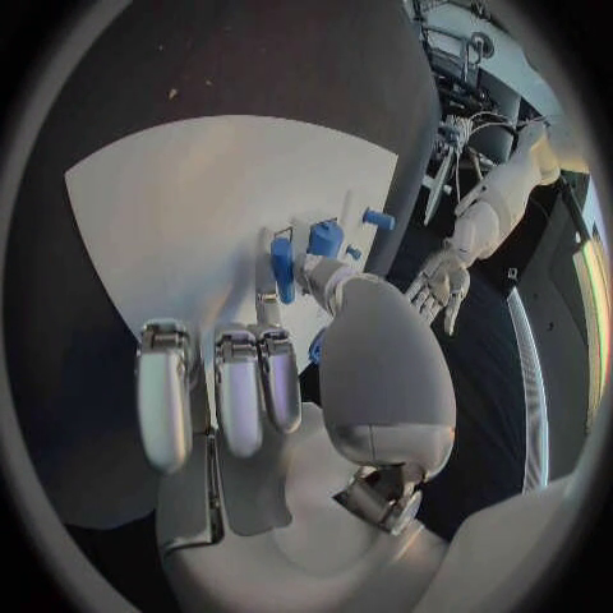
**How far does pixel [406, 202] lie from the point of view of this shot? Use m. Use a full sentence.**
Along the camera's viewing axis, pixel [406, 202] is 0.431 m out.

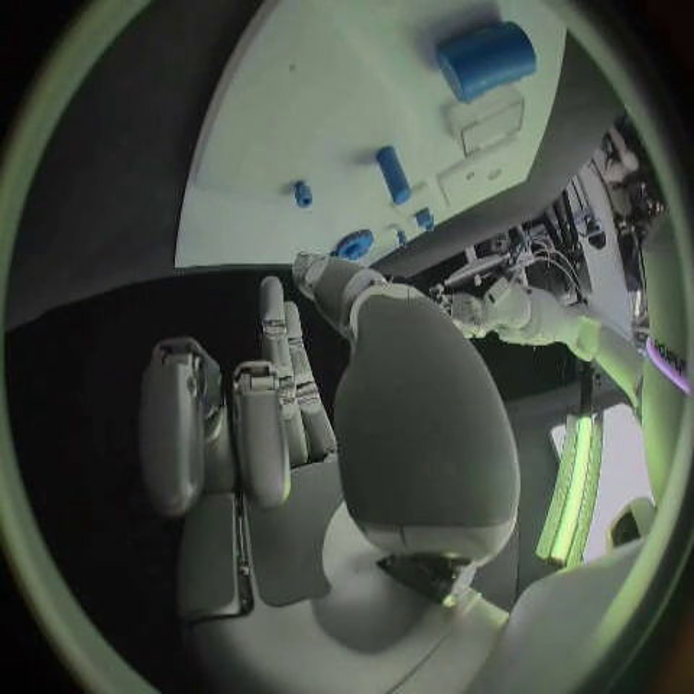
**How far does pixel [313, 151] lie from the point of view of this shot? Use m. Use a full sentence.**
Along the camera's viewing axis, pixel [313, 151] is 0.117 m out.

